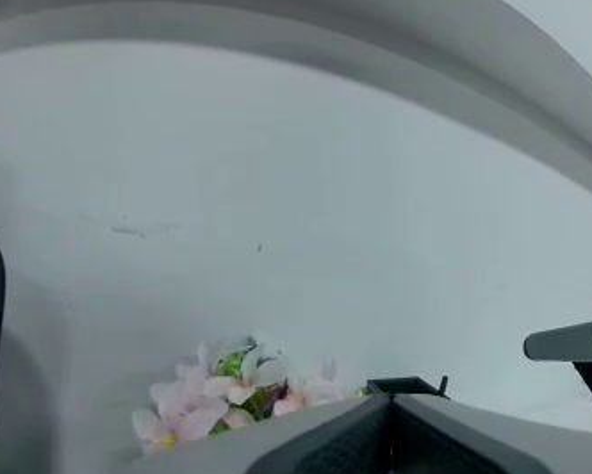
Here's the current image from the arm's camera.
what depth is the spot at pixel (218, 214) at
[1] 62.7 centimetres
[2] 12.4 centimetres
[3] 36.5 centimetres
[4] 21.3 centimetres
[3]
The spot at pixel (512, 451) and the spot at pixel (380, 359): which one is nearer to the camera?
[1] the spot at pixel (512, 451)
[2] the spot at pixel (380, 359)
[1]
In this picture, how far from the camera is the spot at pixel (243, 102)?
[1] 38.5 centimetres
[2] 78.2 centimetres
[1]
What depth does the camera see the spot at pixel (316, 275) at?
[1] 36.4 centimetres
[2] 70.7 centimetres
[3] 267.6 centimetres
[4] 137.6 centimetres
[1]
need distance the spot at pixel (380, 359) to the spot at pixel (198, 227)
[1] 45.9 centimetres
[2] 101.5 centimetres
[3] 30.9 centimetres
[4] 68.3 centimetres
[3]
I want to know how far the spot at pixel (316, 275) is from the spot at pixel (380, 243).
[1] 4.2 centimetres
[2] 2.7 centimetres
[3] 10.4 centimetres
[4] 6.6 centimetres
[3]
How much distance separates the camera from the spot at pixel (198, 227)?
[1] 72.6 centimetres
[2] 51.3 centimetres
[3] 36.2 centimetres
[3]
